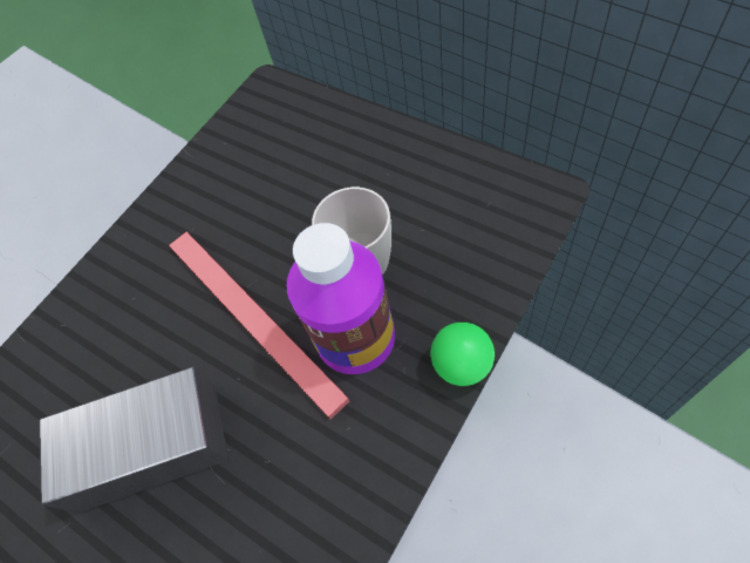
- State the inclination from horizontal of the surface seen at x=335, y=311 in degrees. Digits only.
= 58
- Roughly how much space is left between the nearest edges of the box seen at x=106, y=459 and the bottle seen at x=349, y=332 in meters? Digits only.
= 0.074
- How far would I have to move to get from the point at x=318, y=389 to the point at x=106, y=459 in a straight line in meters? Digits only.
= 0.132
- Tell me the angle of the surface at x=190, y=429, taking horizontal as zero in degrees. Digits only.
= 0
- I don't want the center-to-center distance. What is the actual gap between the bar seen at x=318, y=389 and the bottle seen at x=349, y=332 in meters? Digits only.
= 0.006
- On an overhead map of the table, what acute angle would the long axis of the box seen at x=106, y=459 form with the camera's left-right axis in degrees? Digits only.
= 18
